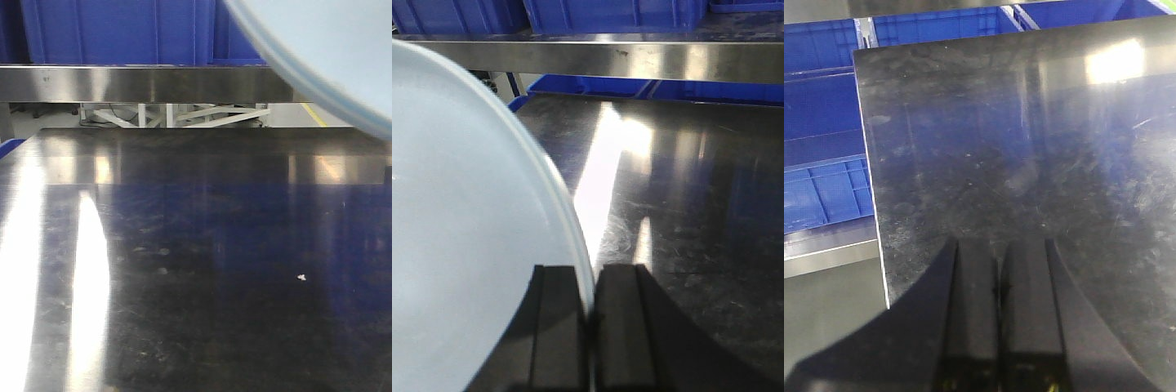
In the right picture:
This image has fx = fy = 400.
Input: Give the 3D distance separating the surface at (845, 122) and the surface at (1115, 129).
[A] 0.471 metres [B] 2.651 metres [C] 0.838 metres [D] 1.490 metres
Output: C
Input: What's the camera depth reading for the table at (1062, 146)?
[A] 1.127 metres [B] 0.399 metres [C] 0.670 metres [D] 0.237 metres
Output: B
Input: Is the gap between the camera and the surface at (1074, 100) smaller than 0.6 metres?
[A] Yes [B] No
Output: A
Input: Looking from the camera, how much further away is the surface at (804, 288) than the surface at (858, 223)?
[A] 0.392 metres [B] 0.790 metres [C] 0.195 metres [D] 1.591 metres
Output: A
Input: Tell me how far into the scene the surface at (1115, 129) sits, measured from the camera.
[A] 0.704 metres [B] 0.416 metres [C] 0.246 metres
Output: B
Input: What distance is the surface at (960, 378) from the camera at?
[A] 0.074 metres [B] 0.135 metres [C] 0.041 metres
Output: A
Input: Report the depth value at the surface at (898, 225).
[A] 0.156 metres [B] 0.326 metres [C] 0.075 metres
Output: B
Input: Quick check: how far is the surface at (804, 288) from the table at (1062, 146)?
[A] 0.644 metres [B] 1.139 metres [C] 0.206 metres [D] 0.364 metres
Output: B
